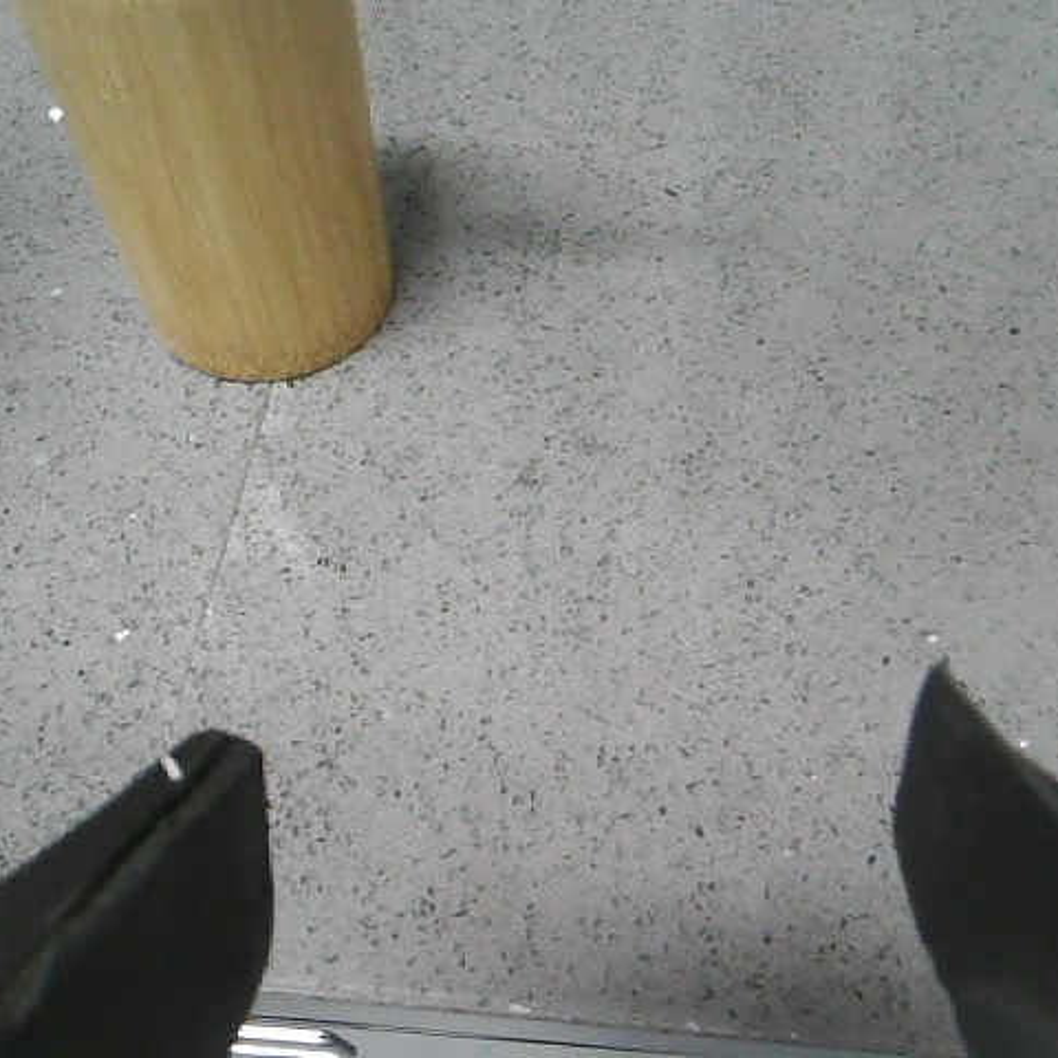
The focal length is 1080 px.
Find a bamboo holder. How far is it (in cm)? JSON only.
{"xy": [217, 111], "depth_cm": 26.1}
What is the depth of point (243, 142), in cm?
27.0
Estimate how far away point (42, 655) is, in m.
0.294
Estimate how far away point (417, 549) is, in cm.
31.2
